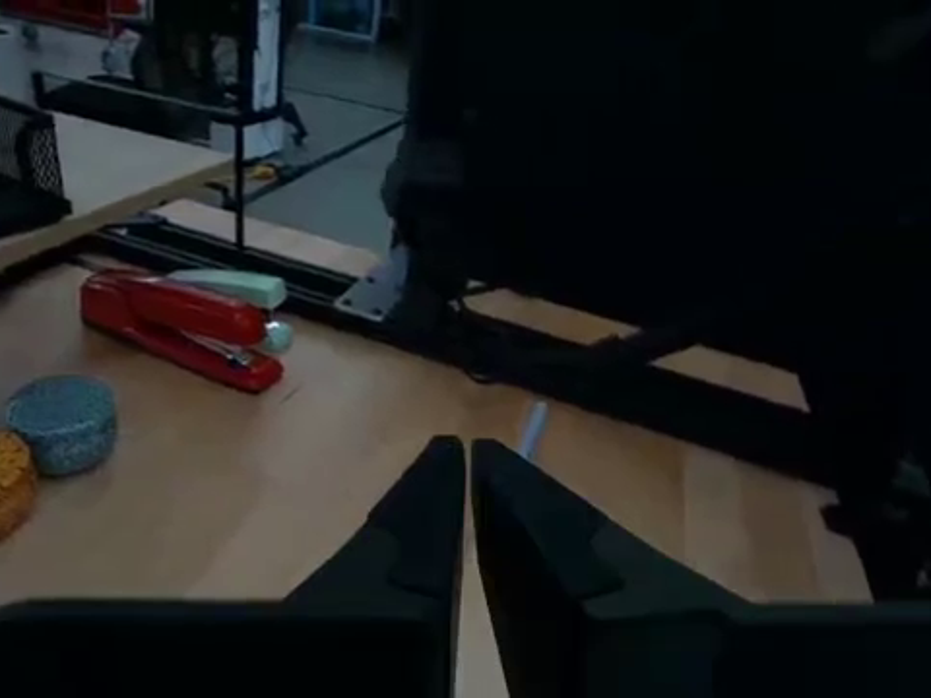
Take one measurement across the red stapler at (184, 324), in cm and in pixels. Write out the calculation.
Real size ≈ 6.1 cm
Endpoints: (171, 359), (197, 290)
Apparent size = √((197 - 171)² + (359 - 290)²) = 74 px
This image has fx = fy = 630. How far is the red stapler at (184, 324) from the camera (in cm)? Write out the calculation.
Depth = focal length · real size / apparent size = 630 · 6.1 / 74 = 51.9 cm
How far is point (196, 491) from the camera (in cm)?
40.1
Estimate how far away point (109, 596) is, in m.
0.329
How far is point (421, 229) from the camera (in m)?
0.519
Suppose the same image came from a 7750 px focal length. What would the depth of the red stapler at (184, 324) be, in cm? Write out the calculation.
Depth = focal length · real size / apparent size = 7750 · 6.1 / 74 = 638.9 cm
